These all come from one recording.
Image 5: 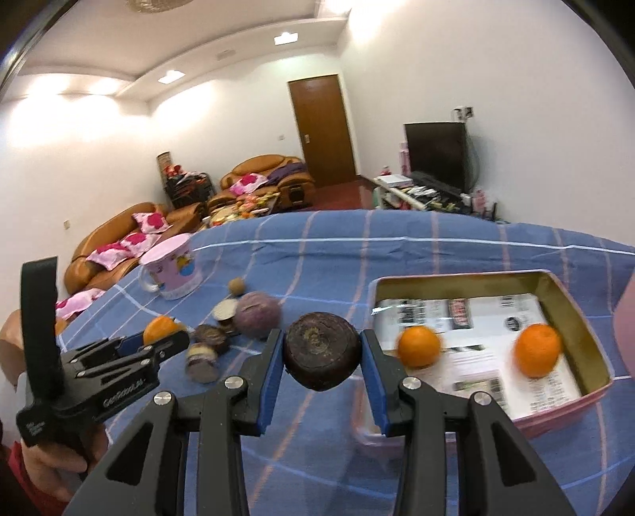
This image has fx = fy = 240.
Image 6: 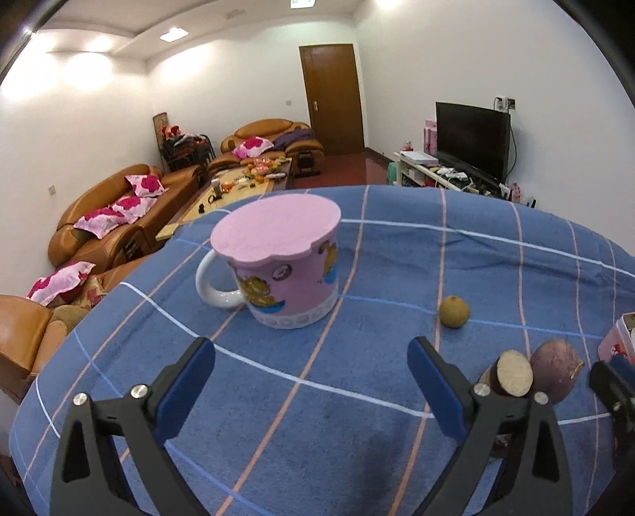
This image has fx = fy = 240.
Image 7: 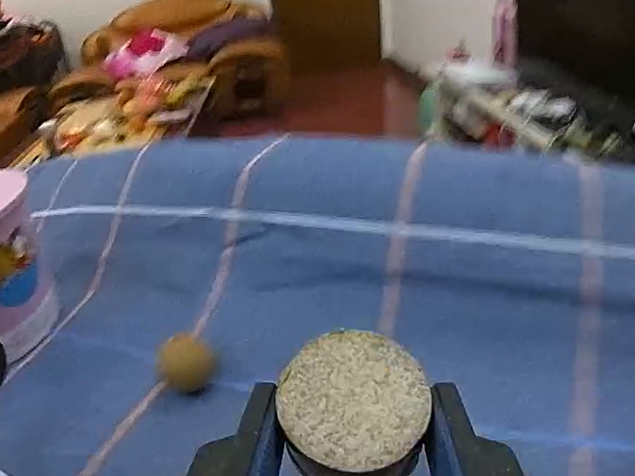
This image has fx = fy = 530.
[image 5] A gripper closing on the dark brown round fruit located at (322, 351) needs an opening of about 3.7 centimeters.
